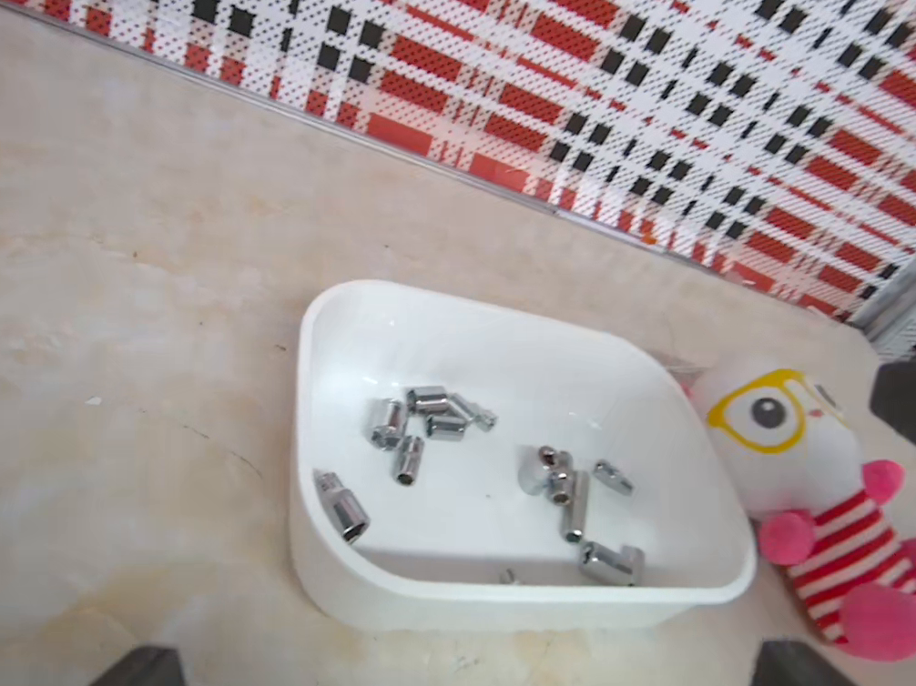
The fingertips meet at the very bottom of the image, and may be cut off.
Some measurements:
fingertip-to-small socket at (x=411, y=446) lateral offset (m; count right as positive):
-0.029
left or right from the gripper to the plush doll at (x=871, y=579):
right
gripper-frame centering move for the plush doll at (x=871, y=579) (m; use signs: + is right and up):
[0.245, -0.204]
